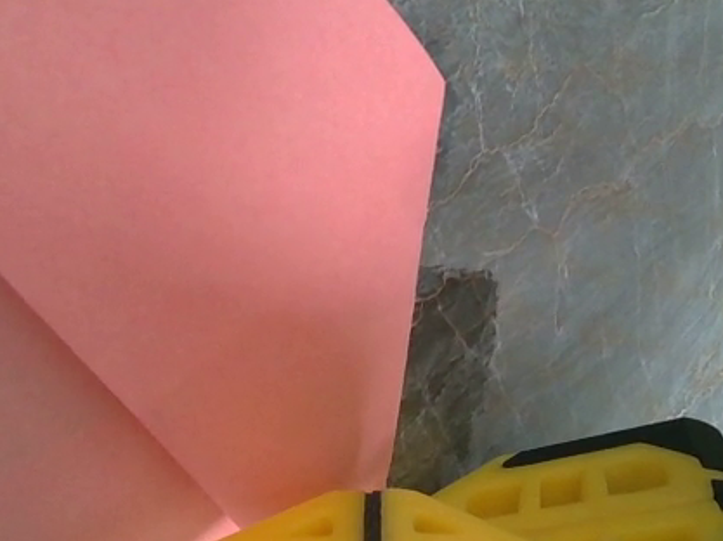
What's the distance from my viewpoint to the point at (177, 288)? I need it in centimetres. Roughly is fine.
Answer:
roughly 8 centimetres
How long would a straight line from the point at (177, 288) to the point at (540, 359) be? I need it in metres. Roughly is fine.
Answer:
roughly 0.09 metres
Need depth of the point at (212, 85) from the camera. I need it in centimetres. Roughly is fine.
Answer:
roughly 8 centimetres
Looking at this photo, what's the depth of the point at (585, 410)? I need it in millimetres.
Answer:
roughly 167 millimetres
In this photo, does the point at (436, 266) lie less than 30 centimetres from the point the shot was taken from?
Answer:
yes
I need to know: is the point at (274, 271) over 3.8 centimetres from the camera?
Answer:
yes
